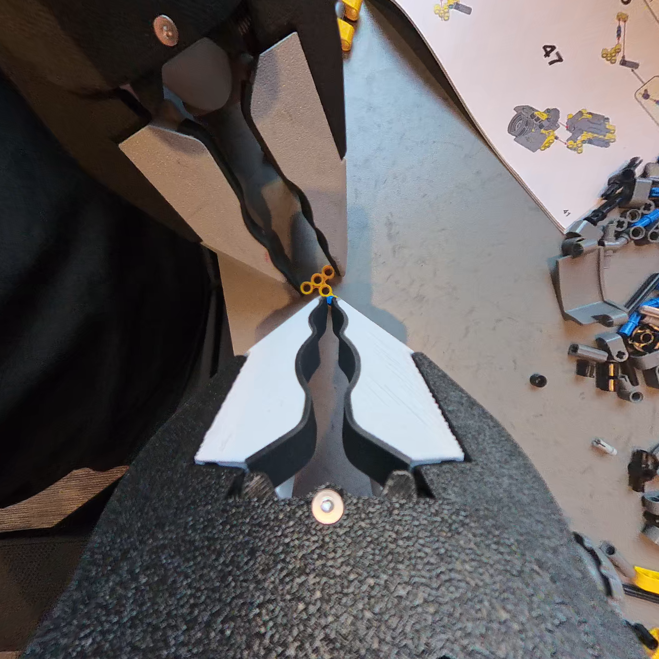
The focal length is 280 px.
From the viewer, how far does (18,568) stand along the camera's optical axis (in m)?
0.236

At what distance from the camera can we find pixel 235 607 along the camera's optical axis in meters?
0.040

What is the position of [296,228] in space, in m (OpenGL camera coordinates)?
(-0.020, 0.062, -0.171)

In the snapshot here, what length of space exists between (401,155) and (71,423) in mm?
281

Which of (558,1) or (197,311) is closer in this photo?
(558,1)

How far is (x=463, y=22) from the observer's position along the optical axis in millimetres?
146

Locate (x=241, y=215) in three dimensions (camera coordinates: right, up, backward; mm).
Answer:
(-38, 49, -118)

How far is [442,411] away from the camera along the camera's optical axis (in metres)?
0.076

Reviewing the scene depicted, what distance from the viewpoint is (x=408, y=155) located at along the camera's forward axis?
0.163m

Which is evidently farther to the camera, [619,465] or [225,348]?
[225,348]

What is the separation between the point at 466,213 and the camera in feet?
0.535

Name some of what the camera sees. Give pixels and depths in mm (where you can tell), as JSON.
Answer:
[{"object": "beam", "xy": [317, 279], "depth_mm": 170}, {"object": "small blue pin", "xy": [330, 299]}]

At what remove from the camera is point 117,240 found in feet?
0.619

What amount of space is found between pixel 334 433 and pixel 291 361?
10.2cm

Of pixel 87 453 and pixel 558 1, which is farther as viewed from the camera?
pixel 87 453

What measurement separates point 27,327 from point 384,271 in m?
0.205

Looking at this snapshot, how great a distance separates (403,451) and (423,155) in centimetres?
16.8

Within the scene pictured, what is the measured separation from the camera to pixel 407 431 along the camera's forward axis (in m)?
0.070
